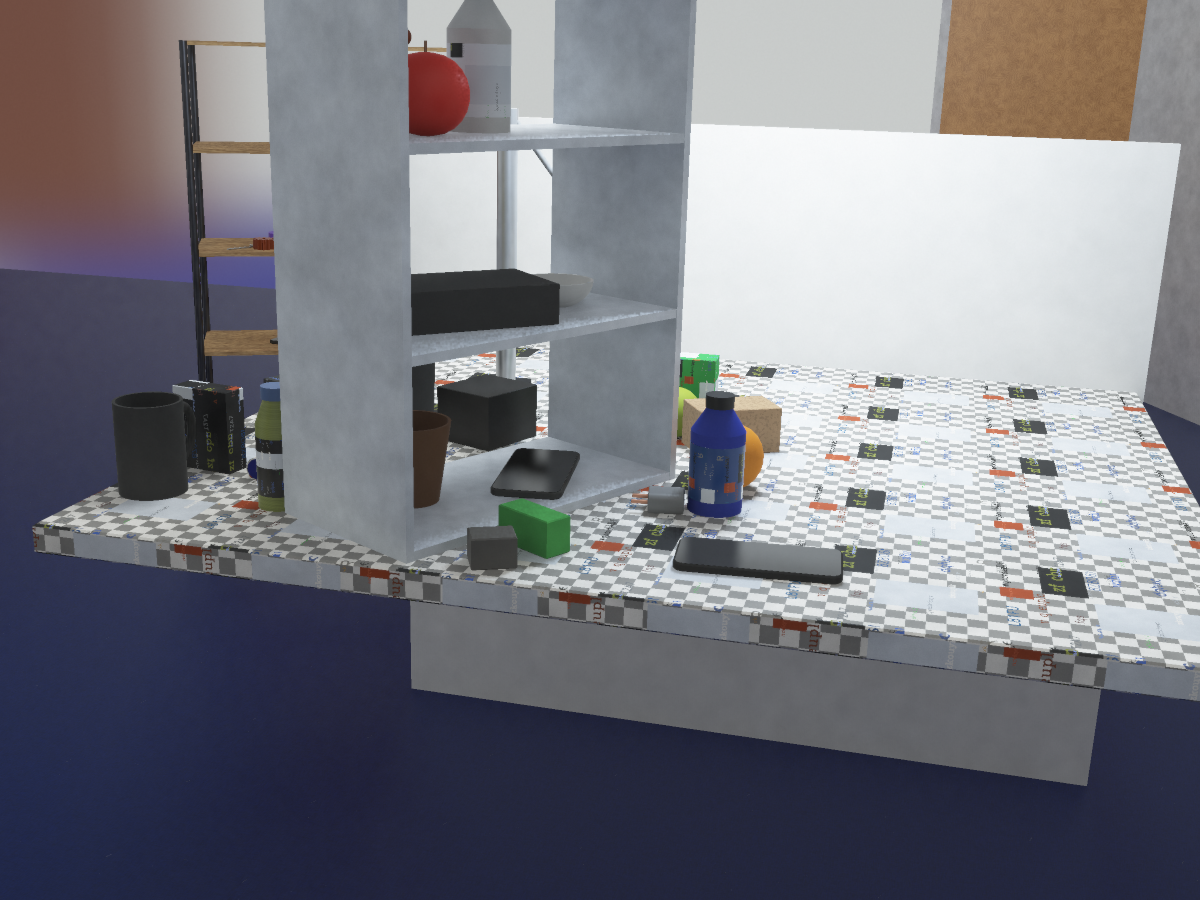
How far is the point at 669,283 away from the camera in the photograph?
1452 mm

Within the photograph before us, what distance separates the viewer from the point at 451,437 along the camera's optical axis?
5.335ft

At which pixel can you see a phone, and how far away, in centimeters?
(536,474), 145.5 centimeters

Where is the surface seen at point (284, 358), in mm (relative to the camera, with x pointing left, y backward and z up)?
(309, -1314, 90)

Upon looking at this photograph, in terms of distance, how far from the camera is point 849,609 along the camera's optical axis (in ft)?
3.827

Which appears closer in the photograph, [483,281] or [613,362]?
[483,281]

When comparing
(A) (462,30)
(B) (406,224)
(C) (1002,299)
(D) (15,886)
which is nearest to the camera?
(B) (406,224)

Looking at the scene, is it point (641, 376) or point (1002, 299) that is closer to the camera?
point (641, 376)

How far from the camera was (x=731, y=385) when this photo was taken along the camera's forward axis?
6.397 feet

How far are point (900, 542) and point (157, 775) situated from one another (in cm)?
133.2

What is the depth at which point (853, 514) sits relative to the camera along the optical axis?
4.628 ft

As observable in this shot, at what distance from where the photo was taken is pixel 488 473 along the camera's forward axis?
1481mm

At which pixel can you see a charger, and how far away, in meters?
(663, 500), 1.385 meters

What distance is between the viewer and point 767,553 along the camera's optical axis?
4.165ft

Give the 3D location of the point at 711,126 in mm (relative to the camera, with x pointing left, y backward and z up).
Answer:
(-168, -2025, 488)

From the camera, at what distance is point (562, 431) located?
5.284 ft

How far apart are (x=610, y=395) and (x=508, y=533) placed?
35.1cm

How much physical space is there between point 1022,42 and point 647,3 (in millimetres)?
1853

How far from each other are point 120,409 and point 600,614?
0.553 m
